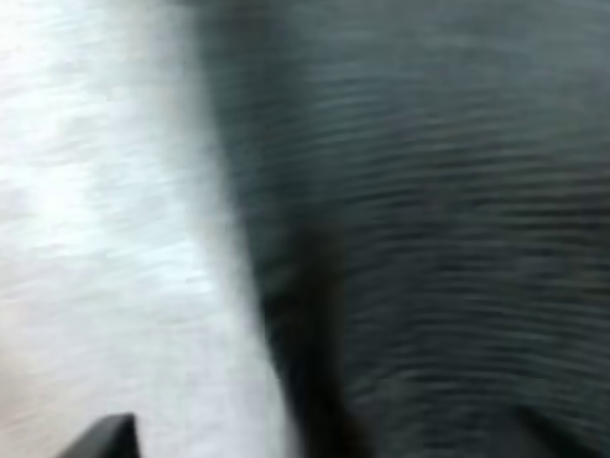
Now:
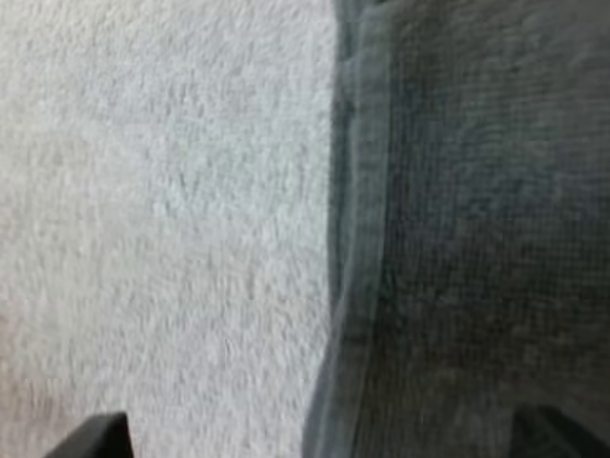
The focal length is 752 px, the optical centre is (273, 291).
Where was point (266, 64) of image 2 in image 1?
[175, 88]
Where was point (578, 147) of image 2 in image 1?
[544, 162]
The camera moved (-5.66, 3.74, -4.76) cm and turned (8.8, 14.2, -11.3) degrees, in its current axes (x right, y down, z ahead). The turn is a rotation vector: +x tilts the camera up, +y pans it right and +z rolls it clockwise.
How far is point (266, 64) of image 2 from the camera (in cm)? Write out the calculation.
In image 1: (175, 88)
Lens distortion: small
With the camera's turn undone = (175, 88) rotated by (-8.8, -14.2, 11.3) degrees = (15, 165)
Disparity in x = 15 - 266 = -251 px
Pixels from centre = 15 - 273 = -258 px
Depth = (focal length × move right - pixels from centre × move ahead) / disparity = (752 × (-5.66) - (-258) × (-4.76)) / (-251) = (-4256.32 - 1228.08) / (-251) = -5484.4 / (-251) = 21.9 cm
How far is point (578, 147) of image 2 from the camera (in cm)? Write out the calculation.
In image 1: (544, 162)
Lens distortion: small
With the camera's turn undone = (544, 162) rotated by (-8.8, -14.2, 11.3) degrees = (354, 317)
Disparity in x = 354 - 578 = -224 px
Pixels from centre = 354 - 273 = 81 px
Depth = (focal length × move right - pixels from centre × move ahead) / disparity = (752 × (-5.66) - 81 × (-4.76)) / (-224) = (-4256.32 - (-385.56)) / (-224) = -3870.76 / (-224) = 17.3 cm
